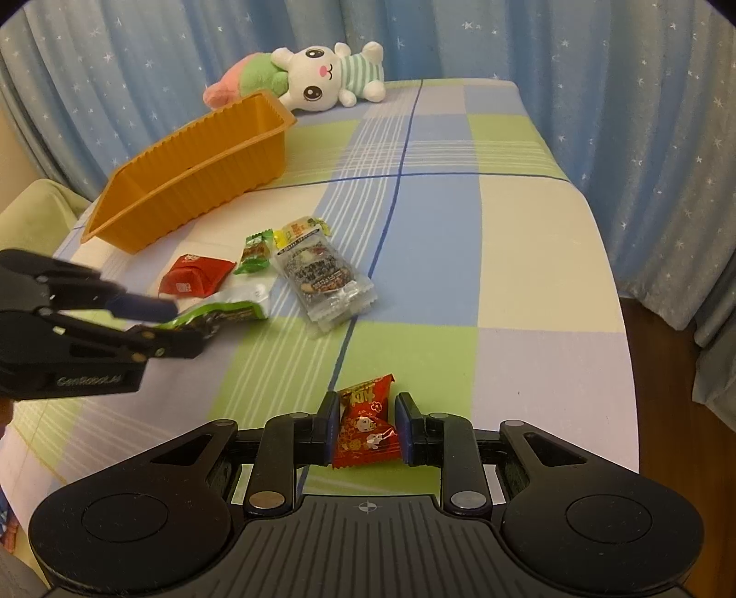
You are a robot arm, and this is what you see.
1. Which side of the photo, top or bottom, should a crop start from so that the packet at (333,293) disappears before the white rabbit plush?
Bottom.
2. Considering only the red candy wrapper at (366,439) and the packet at (333,293), is the red candy wrapper in the background or the foreground?
The foreground.
3. If the packet at (333,293) and the red candy wrapper swapped places, would the packet at (333,293) look smaller to the camera afterward?
No.
4. With a gradient filter shading the upper part of the frame, which of the white rabbit plush or the red candy wrapper receives heavier shading?
The white rabbit plush.
